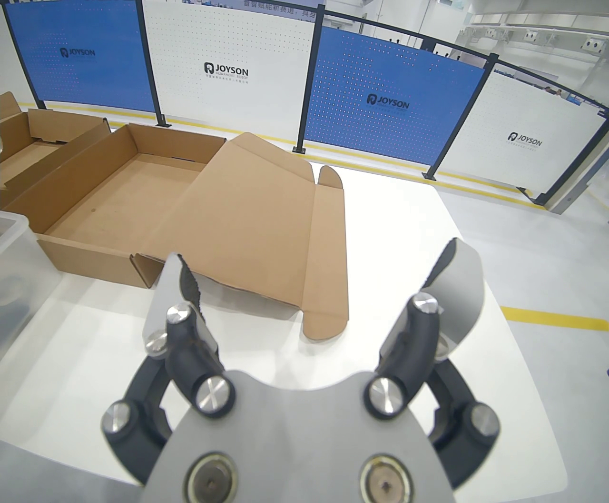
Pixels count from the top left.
Is the point at (475,18) further away from the camera than the point at (278,193)?
Answer: yes
Is the point at (459,256) further away from the camera than the point at (432,184)?
Answer: no
Is the point at (200,102) further away from the camera than the point at (391,73)?
Answer: yes
Please give distance of the point at (459,256) from the point at (475,18). No need to be exact. Reply in plain English.
Answer: Measured in 3D, the distance from the point at (459,256) to the point at (475,18) is 3.9 m.
3 m: is the point at (331,29) farther than that from the camera?
Answer: no
